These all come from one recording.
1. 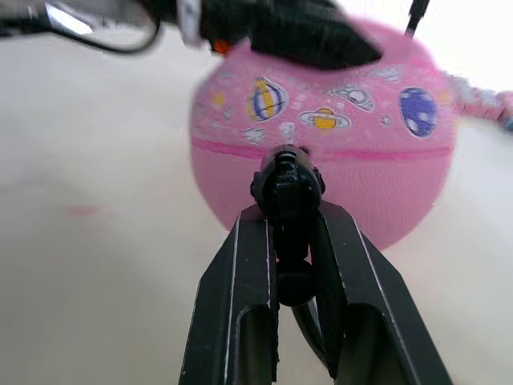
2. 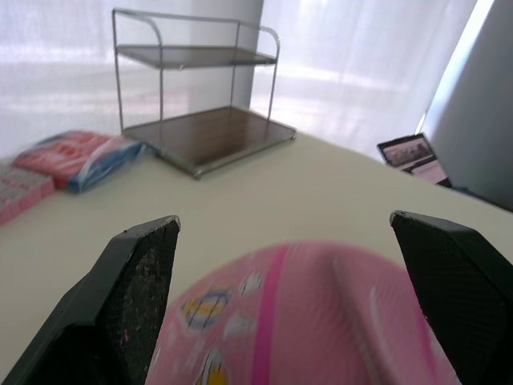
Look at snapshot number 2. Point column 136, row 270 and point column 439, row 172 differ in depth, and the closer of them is point column 136, row 270.
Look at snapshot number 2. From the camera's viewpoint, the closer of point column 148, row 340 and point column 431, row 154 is point column 148, row 340.
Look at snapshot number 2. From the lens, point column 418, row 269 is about 9 cm away.
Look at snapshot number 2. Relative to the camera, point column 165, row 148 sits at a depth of 51 cm.
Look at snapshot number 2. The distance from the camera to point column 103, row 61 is 62 cm.
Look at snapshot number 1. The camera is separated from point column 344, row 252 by 7 cm.
